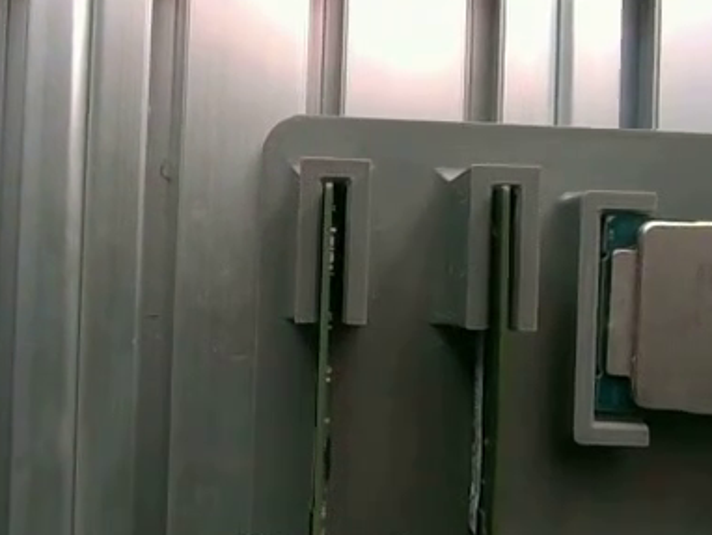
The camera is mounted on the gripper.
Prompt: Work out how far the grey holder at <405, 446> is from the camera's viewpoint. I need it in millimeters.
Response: 178 mm, roughly.

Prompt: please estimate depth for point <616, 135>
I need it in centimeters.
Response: Estimated at 18.7 cm.

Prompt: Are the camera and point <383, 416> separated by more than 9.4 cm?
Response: yes

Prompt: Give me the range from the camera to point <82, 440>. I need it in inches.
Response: The camera is 7.0 in from point <82, 440>.

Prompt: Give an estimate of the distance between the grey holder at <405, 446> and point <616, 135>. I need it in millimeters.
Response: I'd say 92 mm.

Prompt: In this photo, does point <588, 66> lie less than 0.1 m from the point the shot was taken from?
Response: no

